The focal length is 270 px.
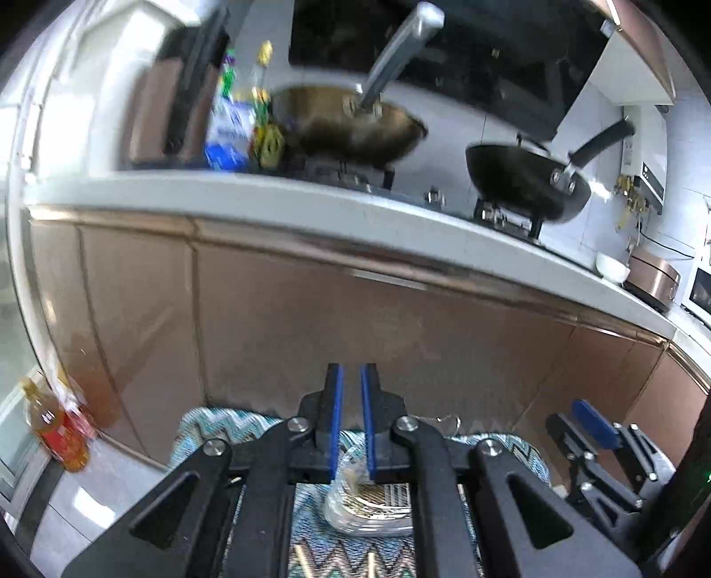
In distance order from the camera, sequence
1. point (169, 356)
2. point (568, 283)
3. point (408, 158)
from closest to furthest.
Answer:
point (568, 283) < point (169, 356) < point (408, 158)

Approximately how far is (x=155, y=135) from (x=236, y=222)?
0.701ft

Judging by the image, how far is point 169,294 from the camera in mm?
308

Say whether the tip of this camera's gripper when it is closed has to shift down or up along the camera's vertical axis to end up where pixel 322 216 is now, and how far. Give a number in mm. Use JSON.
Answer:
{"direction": "up", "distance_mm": 118}

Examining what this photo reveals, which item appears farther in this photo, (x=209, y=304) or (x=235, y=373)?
(x=235, y=373)

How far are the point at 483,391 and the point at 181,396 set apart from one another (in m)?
0.508

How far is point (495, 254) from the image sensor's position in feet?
0.910

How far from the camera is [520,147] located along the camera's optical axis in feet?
1.245

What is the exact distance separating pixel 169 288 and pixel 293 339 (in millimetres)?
184

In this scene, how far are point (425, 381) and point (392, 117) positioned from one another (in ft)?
1.369

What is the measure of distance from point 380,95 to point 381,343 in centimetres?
34.3

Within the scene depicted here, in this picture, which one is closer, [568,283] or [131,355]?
[568,283]

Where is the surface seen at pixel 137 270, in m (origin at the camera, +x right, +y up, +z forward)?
(-0.299, 0.041, 0.293)

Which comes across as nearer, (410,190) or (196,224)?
(196,224)

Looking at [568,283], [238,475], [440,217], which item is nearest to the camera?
[238,475]

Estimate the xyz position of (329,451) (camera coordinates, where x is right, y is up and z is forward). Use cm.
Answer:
(-0.7, -4.4, 7.1)

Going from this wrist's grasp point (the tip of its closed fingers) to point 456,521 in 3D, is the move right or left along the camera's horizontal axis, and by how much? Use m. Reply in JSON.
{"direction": "right", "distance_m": 0.023}

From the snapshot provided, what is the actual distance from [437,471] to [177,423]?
22.15 inches

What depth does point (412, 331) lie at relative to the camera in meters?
0.329

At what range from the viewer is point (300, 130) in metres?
0.419

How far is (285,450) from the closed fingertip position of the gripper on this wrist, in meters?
0.068

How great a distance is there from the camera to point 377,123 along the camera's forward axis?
0.382 metres

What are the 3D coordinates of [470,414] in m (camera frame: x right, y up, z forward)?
(0.200, -0.195, 0.402)

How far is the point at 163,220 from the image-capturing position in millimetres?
267

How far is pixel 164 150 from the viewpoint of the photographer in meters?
0.272

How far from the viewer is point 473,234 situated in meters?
0.269

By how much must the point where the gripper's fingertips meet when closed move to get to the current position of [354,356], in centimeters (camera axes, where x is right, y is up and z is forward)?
(0.3, -3.8, 21.4)
